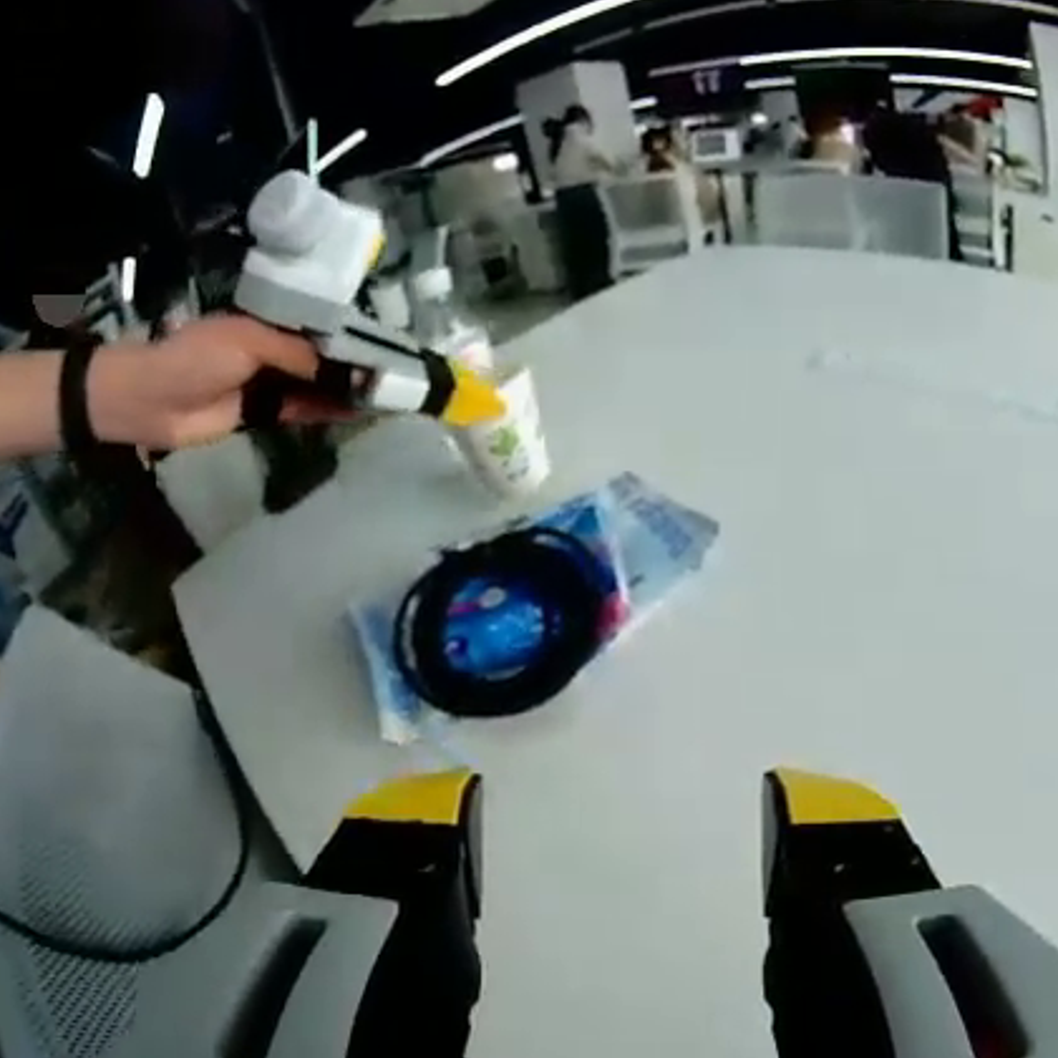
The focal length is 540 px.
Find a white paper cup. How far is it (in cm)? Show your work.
Location: (505, 449)
Opposite edges: (460, 445), (541, 428)
Apparent size = sqrt((541 - 460)^2 + (445 - 428)^2) = 83 px
Actual size ≈ 5.8 cm
Depth = focal length * actual size / apparent size = 540 * 5.8 / 83 = 37.7 cm
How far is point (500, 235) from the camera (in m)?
3.893
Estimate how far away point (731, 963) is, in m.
0.145
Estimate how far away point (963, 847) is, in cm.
15.0
